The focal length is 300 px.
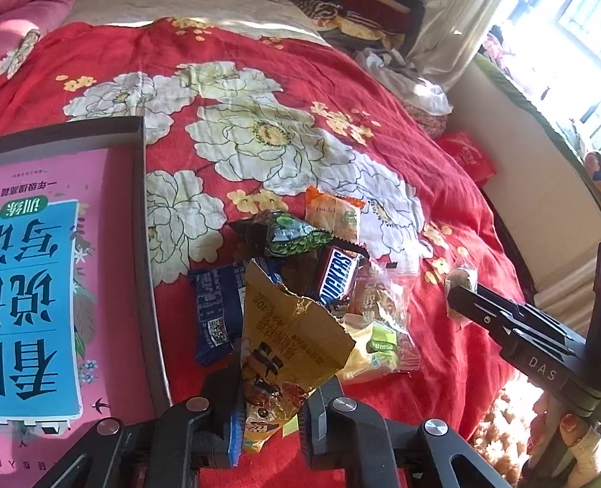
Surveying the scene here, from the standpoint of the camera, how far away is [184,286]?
0.192 meters

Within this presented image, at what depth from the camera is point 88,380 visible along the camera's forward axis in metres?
0.132

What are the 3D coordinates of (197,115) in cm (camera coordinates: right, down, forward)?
(-11.1, -14.6, 29.2)

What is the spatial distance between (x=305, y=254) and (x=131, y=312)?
12.2 centimetres

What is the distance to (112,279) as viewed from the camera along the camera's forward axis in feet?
0.561

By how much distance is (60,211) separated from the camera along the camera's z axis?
6.99 inches

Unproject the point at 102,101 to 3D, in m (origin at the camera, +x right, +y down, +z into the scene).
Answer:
(-0.225, -0.175, 0.261)

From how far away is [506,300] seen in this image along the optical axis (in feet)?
0.675

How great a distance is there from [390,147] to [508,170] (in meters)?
1.354

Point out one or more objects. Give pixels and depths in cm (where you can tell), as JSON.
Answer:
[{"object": "shallow grey tray", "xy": [139, 211]}, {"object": "crinkled yellow foil snack bag", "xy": [287, 350], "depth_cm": 7.3}]

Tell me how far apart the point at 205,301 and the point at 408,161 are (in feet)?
1.051

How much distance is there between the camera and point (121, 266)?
178 mm

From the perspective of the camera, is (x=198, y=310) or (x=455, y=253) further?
(x=455, y=253)

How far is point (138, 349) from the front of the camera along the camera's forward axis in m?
0.156

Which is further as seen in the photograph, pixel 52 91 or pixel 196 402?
pixel 52 91

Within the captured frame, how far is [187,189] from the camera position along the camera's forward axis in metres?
0.234

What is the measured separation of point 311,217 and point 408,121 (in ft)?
1.307

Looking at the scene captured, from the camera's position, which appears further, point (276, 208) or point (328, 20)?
point (328, 20)
